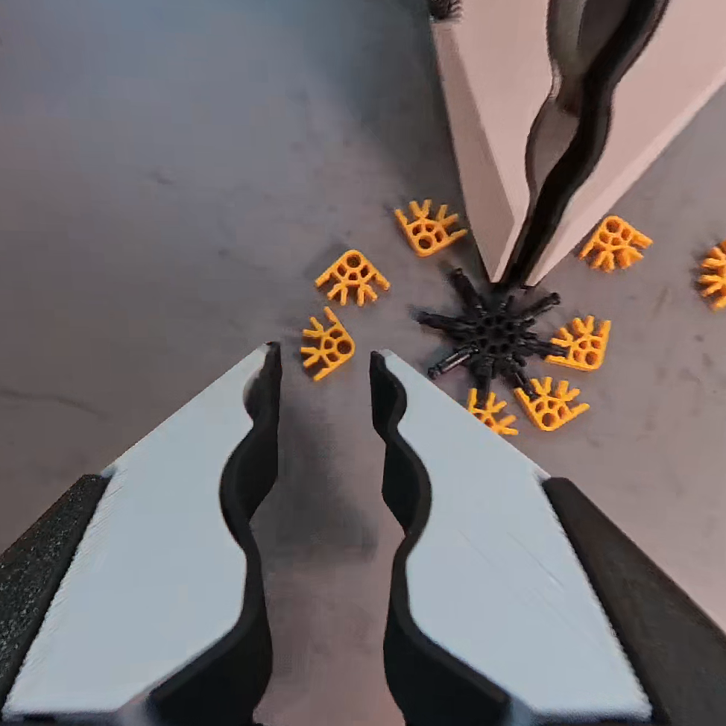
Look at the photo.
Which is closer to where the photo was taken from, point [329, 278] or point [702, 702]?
Point [702, 702]

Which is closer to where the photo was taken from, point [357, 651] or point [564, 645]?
Point [564, 645]

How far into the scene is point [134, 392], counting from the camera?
0.156m

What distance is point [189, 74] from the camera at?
0.169m

